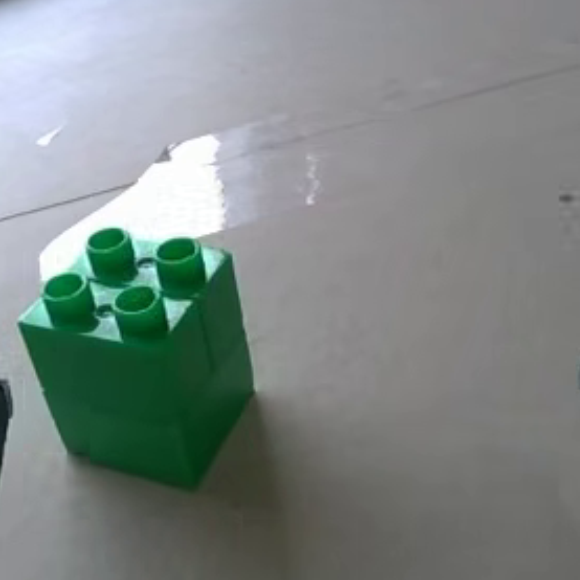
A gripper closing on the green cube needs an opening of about 5cm.
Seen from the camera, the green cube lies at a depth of 14cm.
